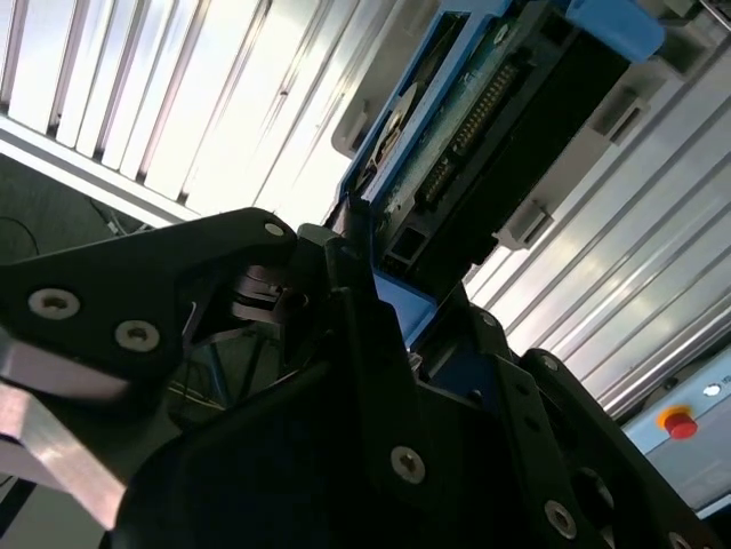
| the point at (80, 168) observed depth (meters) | 0.405 |
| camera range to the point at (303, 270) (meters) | 0.113 |
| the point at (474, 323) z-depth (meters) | 0.125 |
